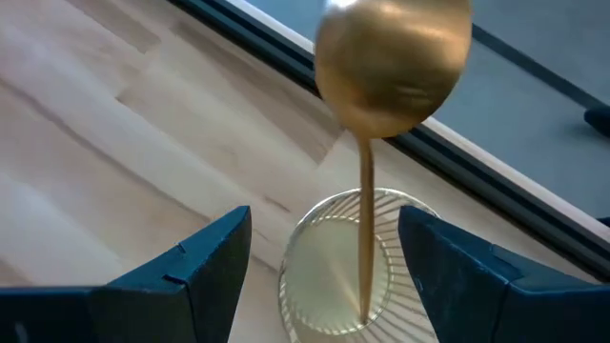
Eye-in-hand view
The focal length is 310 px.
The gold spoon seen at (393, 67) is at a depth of 9 centimeters.
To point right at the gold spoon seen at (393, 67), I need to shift 2 centimeters to the right and 5 centimeters up.
